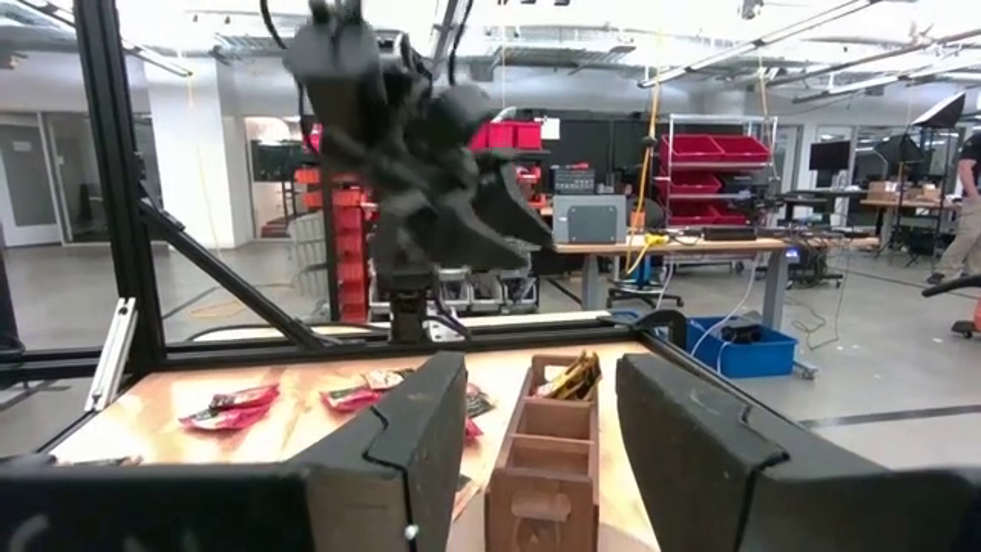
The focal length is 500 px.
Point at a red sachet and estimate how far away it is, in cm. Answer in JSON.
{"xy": [212, 420], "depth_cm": 53.5}
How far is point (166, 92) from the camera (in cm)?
451.3
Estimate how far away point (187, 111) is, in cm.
457.8
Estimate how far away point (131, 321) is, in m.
0.649
